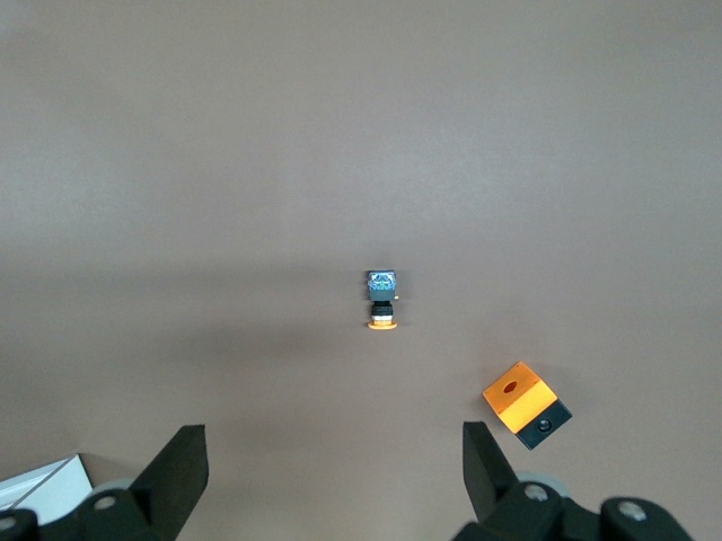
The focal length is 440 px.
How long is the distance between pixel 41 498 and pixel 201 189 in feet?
1.43

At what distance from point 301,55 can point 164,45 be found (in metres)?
0.18

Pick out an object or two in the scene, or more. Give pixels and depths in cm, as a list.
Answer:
- yellow-capped button [382, 303]: 57.7 cm
- orange block [521, 405]: 53.8 cm

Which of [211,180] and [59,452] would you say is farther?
[59,452]

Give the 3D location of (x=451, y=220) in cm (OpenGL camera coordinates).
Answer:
(11.7, 6.9, -58.2)

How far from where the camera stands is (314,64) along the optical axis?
55.6 centimetres

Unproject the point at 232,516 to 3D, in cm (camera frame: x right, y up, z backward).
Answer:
(-19.3, -36.2, -64.0)

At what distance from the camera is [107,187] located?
0.58m

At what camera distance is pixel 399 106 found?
1.844ft

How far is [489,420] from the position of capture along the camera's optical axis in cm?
61.8

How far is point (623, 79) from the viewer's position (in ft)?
1.82

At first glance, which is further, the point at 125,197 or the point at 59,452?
the point at 59,452

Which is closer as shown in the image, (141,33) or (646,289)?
(141,33)

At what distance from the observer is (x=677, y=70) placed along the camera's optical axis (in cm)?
55.4

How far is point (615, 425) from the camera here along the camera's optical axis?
61.8cm

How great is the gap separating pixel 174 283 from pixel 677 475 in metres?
0.77

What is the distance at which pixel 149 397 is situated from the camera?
24.22 inches

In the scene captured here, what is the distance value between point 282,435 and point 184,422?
0.464 feet
